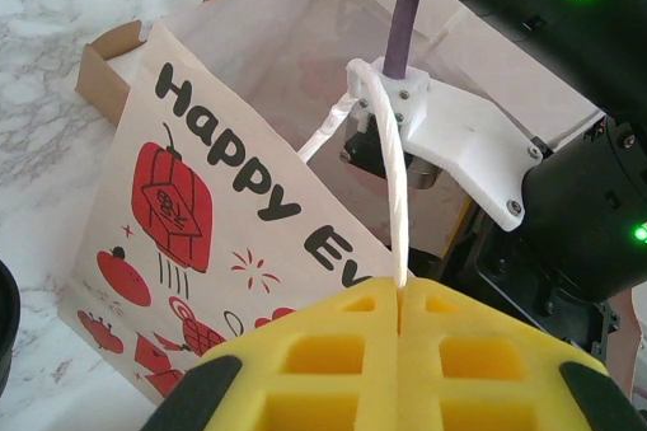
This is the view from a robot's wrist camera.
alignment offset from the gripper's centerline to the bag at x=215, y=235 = left 0.07 m, down 0.05 m
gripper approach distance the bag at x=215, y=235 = 0.08 m
